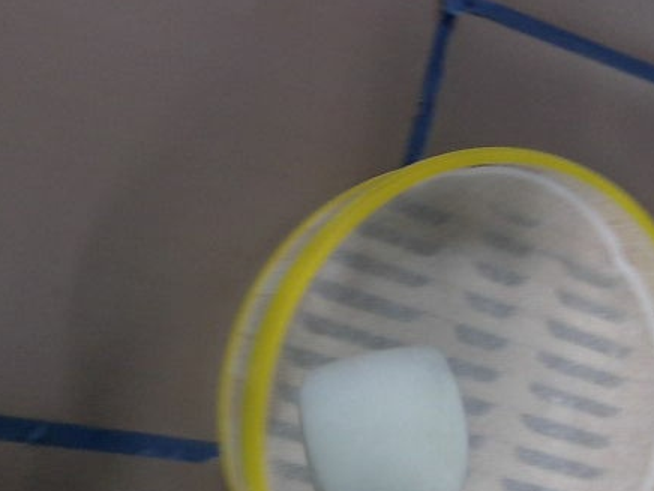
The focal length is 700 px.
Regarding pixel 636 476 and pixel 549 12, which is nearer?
pixel 636 476

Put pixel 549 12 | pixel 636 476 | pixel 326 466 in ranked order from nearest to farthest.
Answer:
pixel 326 466 → pixel 636 476 → pixel 549 12

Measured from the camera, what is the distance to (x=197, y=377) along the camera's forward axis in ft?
1.02

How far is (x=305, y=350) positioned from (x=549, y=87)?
0.641ft

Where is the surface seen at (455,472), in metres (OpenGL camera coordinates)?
(0.028, -0.050, -0.150)

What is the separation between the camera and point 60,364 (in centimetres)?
29.4

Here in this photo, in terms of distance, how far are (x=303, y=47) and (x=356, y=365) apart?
0.21 m

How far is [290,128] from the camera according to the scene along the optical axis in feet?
1.08

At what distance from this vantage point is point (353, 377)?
6.48 inches

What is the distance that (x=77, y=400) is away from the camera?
0.968ft

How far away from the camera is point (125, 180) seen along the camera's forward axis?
0.31 meters

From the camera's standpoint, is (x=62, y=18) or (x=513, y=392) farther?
(x=513, y=392)

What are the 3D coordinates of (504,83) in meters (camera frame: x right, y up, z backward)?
(0.092, 0.084, -0.367)

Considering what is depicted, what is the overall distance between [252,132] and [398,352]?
0.580 ft

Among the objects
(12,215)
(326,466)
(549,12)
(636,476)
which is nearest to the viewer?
(326,466)

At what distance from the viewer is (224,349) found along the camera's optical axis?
0.32m

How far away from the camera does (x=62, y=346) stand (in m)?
0.29

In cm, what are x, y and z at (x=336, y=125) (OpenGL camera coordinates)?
(0.5, 5.7, -33.7)

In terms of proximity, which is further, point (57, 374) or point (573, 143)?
point (573, 143)

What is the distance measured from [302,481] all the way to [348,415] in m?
0.13

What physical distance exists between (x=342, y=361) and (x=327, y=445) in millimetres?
22

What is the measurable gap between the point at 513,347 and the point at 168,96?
19.8 cm

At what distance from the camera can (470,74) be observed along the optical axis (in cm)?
36.1
